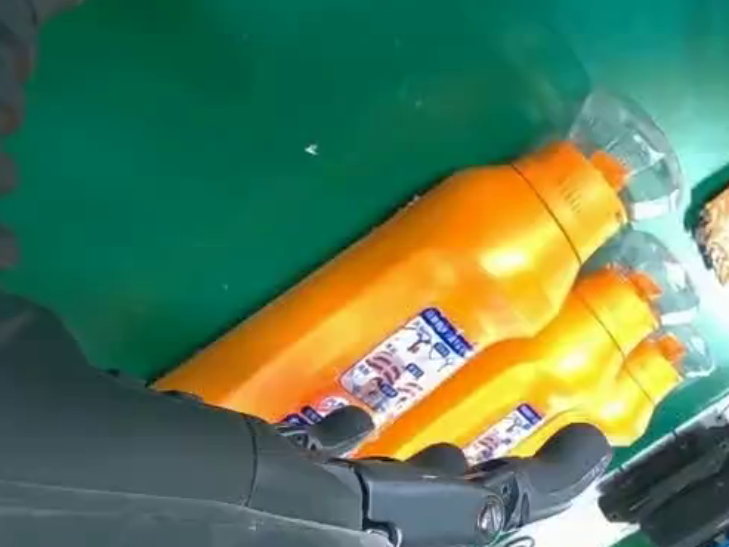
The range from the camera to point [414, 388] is 0.285 m.
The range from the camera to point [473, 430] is 0.363 m.
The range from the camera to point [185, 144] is 0.237 m.
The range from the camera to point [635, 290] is 0.361 m.
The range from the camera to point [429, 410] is 0.356 m.
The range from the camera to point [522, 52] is 0.257 m.
